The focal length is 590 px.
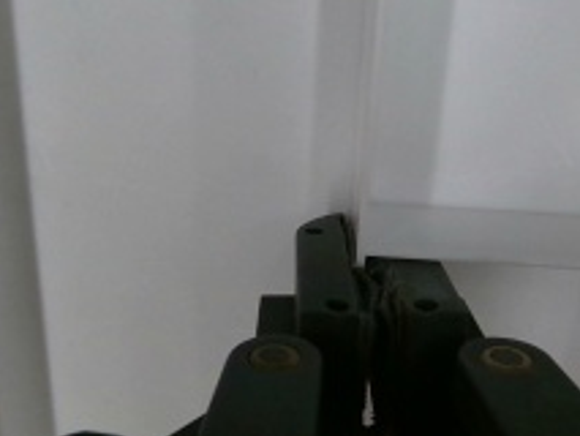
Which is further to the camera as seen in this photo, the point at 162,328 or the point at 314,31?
the point at 162,328

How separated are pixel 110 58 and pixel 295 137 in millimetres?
46

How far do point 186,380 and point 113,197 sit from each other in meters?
0.058

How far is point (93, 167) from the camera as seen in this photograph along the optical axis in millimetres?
149

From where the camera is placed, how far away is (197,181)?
5.96 inches

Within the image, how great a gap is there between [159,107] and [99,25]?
2.2cm

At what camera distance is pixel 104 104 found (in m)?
0.142

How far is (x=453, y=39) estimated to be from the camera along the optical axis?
131mm

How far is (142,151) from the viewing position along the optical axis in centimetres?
14.8

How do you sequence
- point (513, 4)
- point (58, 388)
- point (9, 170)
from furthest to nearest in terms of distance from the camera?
point (58, 388), point (9, 170), point (513, 4)

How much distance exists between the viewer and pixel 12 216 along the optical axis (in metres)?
0.155

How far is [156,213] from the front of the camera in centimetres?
15.6

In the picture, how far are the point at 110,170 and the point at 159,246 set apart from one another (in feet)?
0.081

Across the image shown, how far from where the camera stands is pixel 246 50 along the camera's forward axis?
0.134 metres

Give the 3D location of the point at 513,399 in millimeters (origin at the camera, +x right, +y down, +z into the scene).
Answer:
(25, 20, 64)

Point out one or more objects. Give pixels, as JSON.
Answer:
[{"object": "thin white divider", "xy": [363, 74]}]

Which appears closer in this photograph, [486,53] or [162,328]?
[486,53]

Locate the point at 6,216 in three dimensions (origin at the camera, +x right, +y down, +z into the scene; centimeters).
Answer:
(-7.3, 0.0, 15.5)
